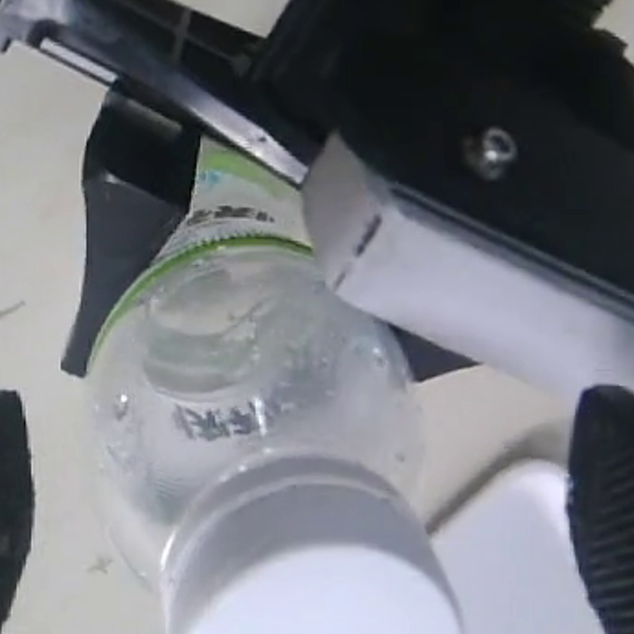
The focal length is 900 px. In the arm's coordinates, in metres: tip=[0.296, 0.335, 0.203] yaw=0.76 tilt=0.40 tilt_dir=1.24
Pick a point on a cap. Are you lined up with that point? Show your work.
Cap: at (302, 574)
Spot straight below the gripper: (226, 366)
Error right in the picture ≈ -0.003 m
Error up in the picture ≈ -0.011 m
Picture right, in the arm's axes = (cos(yaw), sin(yaw)) = (cos(0.76), sin(0.76)) = (0.725, 0.689)
Picture up, in the arm's axes = (-sin(yaw), cos(yaw)) = (-0.689, 0.725)
Move = error right * picture right + error up * picture up = -0.003 * (0.725, 0.689) + (-0.011) * (-0.689, 0.725) = (0.005, -0.010) m
Target = tip + move = (0.296, 0.335) + (0.005, -0.010) = (0.301, 0.325) m
Distance to move = sqrt(0.005^2 + (-0.010)^2) = 0.011 m
Lined up (within 0.02 m)? 0.011 < 0.02, so yes
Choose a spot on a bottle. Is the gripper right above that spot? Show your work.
Bottle: at (256, 441)
Spot straight below the gripper: (226, 366)
Error right in the picture ≈ 0.001 m
Error up in the picture ≈ -0.006 m
Picture right, in the arm's axes = (cos(yaw), sin(yaw)) = (cos(0.76), sin(0.76)) = (0.725, 0.689)
Picture up, in the arm's axes = (-sin(yaw), cos(yaw)) = (-0.689, 0.725)
Move = error right * picture right + error up * picture up = 0.001 * (0.725, 0.689) + (-0.006) * (-0.689, 0.725) = (0.005, -0.004) m
Target = tip + move = (0.296, 0.335) + (0.005, -0.004) = (0.301, 0.331) m
Distance to move = sqrt(0.005^2 + (-0.004)^2) = 0.006 m
Lined up (within 0.02 m)? 0.006 < 0.02, so yes
